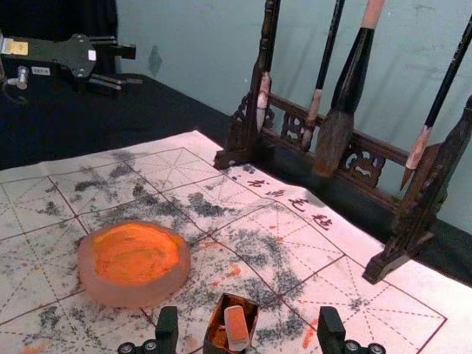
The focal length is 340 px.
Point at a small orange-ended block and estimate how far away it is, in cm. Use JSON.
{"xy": [236, 321], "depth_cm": 19.3}
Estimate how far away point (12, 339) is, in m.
0.23
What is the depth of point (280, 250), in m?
0.33
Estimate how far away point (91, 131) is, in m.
0.54
